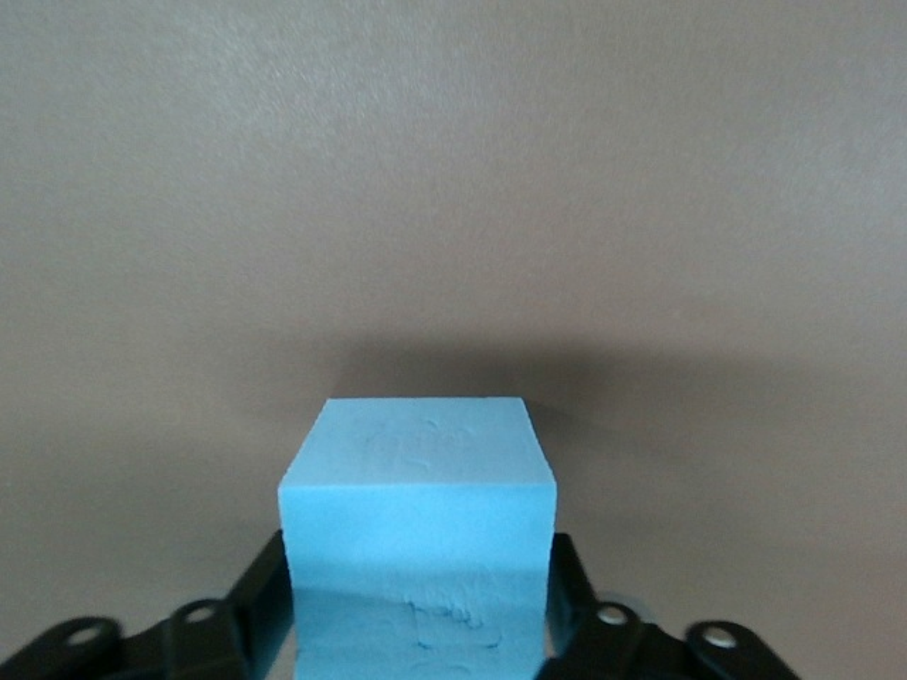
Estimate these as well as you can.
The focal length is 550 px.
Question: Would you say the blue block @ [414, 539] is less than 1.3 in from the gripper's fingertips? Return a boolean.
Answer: false

